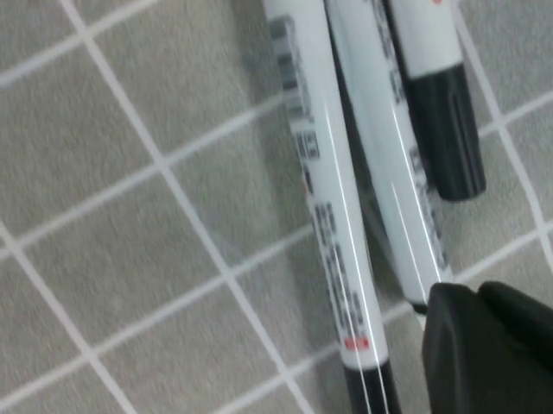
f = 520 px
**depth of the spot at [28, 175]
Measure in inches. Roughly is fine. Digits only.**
6

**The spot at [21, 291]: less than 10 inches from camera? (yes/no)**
Yes

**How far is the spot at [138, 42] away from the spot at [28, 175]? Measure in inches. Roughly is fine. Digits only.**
2

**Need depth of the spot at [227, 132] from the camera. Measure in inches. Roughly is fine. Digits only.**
6

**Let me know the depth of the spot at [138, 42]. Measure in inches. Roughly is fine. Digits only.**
6

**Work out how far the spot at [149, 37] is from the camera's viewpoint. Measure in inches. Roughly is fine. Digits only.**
6

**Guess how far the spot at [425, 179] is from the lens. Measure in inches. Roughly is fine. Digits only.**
6

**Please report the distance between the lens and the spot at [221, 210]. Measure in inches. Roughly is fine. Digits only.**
6

